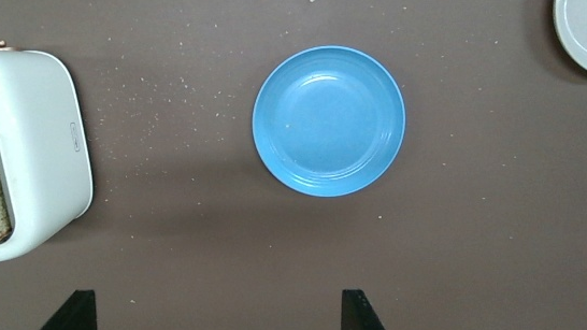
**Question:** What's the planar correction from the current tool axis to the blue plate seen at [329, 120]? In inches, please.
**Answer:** Right: 4.7 in; up: 2.1 in.

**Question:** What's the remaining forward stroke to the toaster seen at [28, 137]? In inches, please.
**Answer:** 10.4 in.

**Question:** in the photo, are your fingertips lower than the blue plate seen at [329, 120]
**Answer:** Yes.

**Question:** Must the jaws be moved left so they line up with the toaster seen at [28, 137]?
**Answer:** Yes.

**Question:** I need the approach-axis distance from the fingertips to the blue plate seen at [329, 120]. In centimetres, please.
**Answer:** 40.0 cm.

